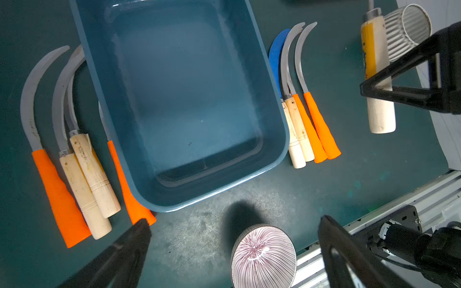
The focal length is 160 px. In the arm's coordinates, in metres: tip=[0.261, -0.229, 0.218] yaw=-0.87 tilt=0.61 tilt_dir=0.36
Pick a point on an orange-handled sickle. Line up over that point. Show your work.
Orange-handled sickle: pixel (324, 133)
Where the gripper would land: (206, 186)
Offset right in the picture ≈ 0.252 m
Offset up in the picture ≈ 0.087 m
Picture right, in the arm's axes = (cos(yaw), sin(yaw)) = (cos(-0.87), sin(-0.87)) = (0.645, -0.764)
Picture up, in the arm's axes = (-sin(yaw), cos(yaw)) = (0.764, 0.645)
Move = offset right × picture right + offset up × picture up = 0.252 × (0.645, -0.764) + 0.087 × (0.764, 0.645) = (0.229, -0.136) m
Target = tip + move = (0.261, -0.229) + (0.229, -0.136) = (0.490, -0.365) m
Distance to move = √(0.229² + (-0.136)²) = 0.266 m
Lined up already (within 0.02 m)? 0.266 ≥ 0.02, so no
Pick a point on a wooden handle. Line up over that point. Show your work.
Wooden handle: pixel (92, 168)
Where the gripper would land: (206, 186)
Offset right in the picture ≈ -0.169 m
Offset up in the picture ≈ 0.028 m
Picture right, in the arm's axes = (cos(yaw), sin(yaw)) = (cos(-0.87), sin(-0.87)) = (0.645, -0.764)
Picture up, in the arm's axes = (-sin(yaw), cos(yaw)) = (0.764, 0.645)
Move = offset right × picture right + offset up × picture up = -0.169 × (0.645, -0.764) + 0.028 × (0.764, 0.645) = (-0.088, 0.147) m
Target = tip + move = (0.261, -0.229) + (-0.088, 0.147) = (0.173, -0.082) m
Distance to move = √((-0.088)² + 0.147²) = 0.171 m
Lined up already (within 0.02 m)? 0.171 ≥ 0.02, so no
